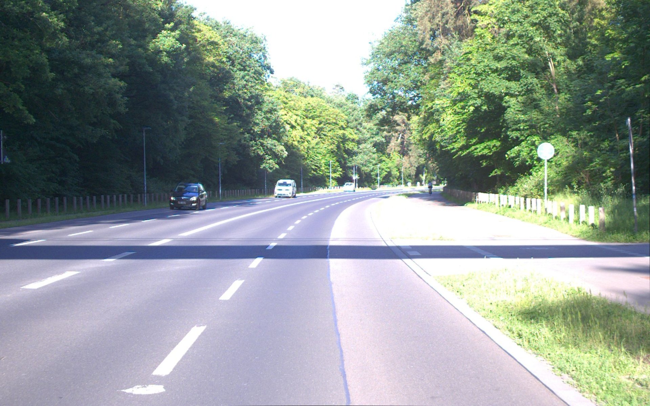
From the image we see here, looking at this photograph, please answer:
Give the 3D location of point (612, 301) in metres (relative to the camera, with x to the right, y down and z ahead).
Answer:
(3.66, 1.30, 14.66)

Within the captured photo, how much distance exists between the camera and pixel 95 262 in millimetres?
21813

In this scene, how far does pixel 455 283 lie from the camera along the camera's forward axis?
18177 mm

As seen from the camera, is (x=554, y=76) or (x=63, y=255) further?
(x=554, y=76)

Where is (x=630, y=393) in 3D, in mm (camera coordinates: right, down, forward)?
(2260, 1419, 8509)

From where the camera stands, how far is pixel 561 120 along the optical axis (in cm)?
5221

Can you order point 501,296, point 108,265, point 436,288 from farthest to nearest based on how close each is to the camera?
point 108,265 > point 436,288 > point 501,296

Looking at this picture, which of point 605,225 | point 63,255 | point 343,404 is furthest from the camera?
point 605,225

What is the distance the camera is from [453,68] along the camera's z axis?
75.3 metres

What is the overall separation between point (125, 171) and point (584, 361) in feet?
224

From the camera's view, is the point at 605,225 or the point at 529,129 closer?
the point at 605,225

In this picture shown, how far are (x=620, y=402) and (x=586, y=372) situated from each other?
3.88ft

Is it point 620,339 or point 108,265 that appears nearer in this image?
point 620,339

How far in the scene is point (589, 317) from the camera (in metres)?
12.1

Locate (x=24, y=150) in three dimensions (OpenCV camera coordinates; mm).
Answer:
(-15510, -2516, 60248)

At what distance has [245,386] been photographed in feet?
28.9

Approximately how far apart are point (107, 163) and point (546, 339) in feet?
224

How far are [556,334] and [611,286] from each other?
6246 mm

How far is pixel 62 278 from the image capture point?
60.0ft

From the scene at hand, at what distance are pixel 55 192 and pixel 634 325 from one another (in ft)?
178

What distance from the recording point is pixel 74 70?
4979cm

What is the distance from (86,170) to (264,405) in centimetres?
6133

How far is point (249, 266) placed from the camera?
2153 cm
